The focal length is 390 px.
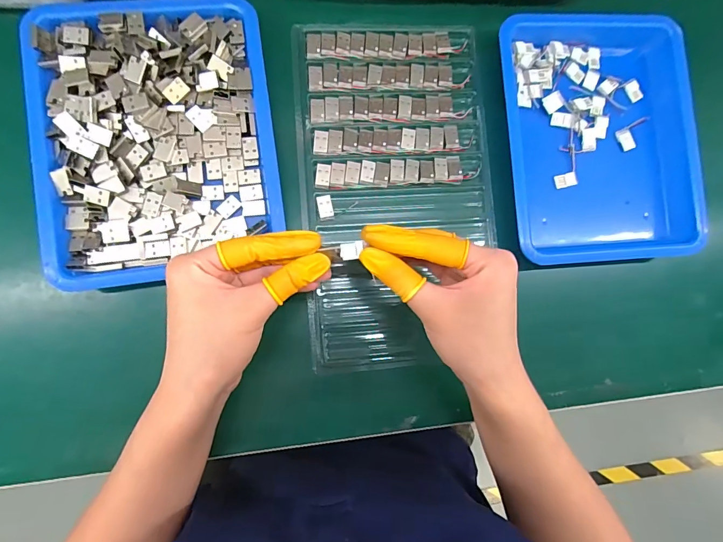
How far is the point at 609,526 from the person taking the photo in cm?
28.0

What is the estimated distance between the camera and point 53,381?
29.9 centimetres

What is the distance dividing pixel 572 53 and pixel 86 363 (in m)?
0.49

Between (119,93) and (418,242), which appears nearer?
(418,242)

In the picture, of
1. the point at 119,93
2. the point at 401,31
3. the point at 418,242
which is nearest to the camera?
the point at 418,242

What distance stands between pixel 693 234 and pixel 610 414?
1862 mm

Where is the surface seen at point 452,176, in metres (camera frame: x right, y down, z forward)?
(0.078, -0.081, 0.337)

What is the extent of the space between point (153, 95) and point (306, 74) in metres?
0.12

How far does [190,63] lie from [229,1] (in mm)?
63

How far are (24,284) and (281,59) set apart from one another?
277mm

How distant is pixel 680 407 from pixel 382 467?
168.1 cm

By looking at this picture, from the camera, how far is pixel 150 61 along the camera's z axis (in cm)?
29.5

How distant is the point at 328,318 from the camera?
32.4 centimetres

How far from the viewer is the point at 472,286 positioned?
0.23 metres

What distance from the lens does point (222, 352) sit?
22.1cm

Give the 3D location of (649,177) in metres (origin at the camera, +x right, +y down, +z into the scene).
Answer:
(0.267, -0.087, 0.363)

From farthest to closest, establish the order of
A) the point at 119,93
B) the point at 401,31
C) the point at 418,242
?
the point at 401,31 > the point at 119,93 > the point at 418,242

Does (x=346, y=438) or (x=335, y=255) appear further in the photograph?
(x=346, y=438)

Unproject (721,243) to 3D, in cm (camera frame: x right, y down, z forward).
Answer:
(34.6, -2.6, 37.6)

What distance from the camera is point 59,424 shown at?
0.29 meters

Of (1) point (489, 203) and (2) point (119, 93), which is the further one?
(1) point (489, 203)

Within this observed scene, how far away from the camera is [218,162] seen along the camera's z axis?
31.5 cm

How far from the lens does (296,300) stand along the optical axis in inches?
12.91
